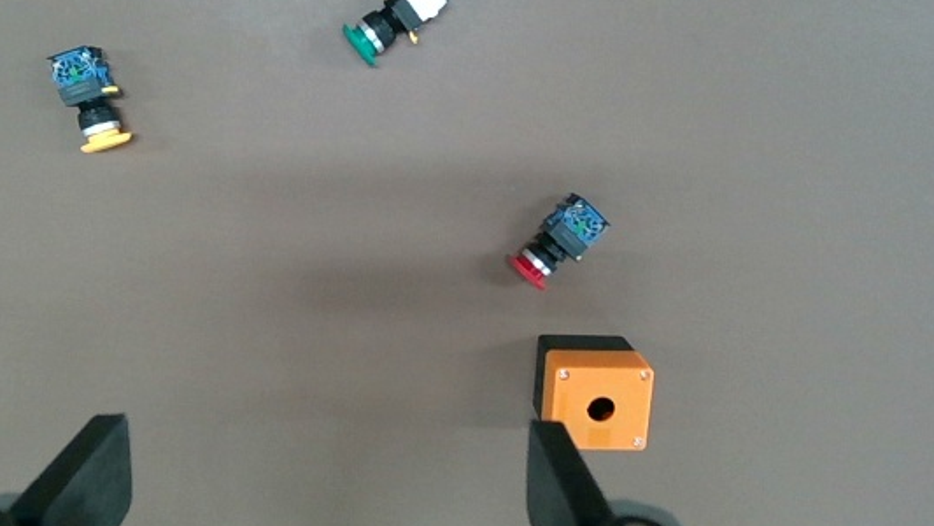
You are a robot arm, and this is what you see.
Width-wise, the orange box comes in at 9 centimetres.
